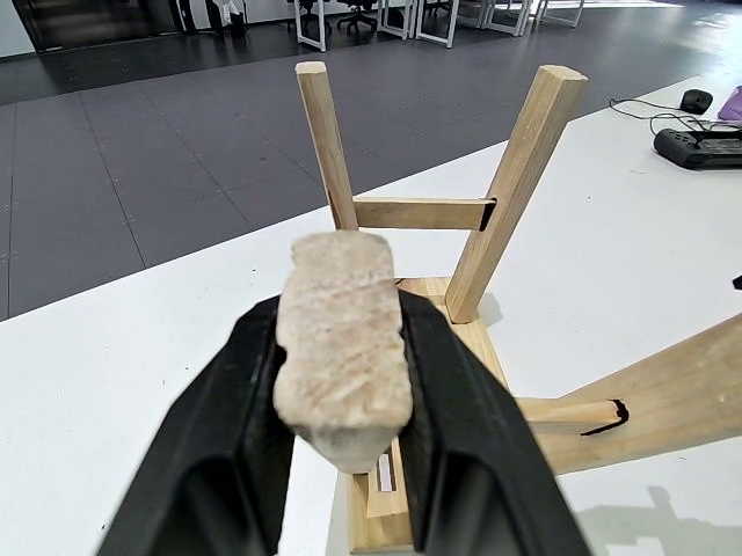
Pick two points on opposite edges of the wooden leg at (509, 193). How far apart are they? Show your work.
Physical size ≈ 2.7 cm
Edge pixels: (490, 185), (527, 202)
Apparent size = √((527 − 490)² + (202 − 185)²) = 41 px
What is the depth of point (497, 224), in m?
0.243
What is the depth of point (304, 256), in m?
0.075
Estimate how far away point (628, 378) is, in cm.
15.9
